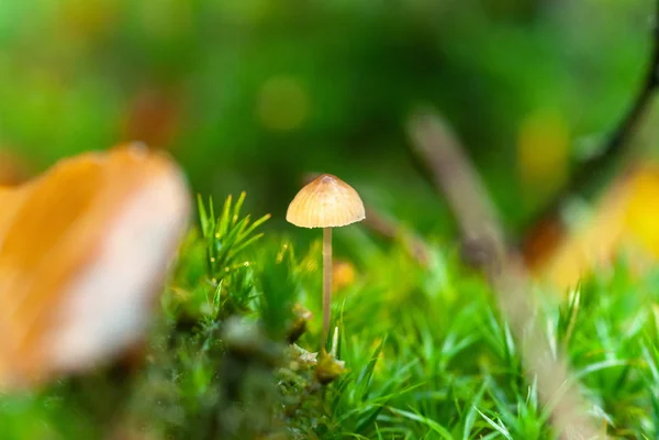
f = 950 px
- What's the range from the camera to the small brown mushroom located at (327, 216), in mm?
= 223
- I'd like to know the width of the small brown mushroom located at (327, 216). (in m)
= 0.02
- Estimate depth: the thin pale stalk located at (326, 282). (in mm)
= 230
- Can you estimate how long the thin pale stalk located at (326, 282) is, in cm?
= 3
